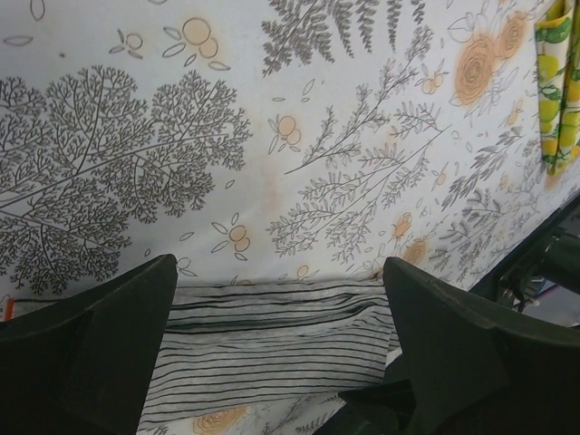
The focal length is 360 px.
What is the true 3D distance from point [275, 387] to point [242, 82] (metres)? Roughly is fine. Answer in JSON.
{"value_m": 0.19}

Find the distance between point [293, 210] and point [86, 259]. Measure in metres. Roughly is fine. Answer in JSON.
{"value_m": 0.11}

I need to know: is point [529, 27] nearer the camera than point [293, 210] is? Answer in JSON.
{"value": false}

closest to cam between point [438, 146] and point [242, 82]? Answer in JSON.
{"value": "point [242, 82]"}

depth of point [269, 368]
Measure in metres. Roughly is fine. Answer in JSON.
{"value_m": 0.23}

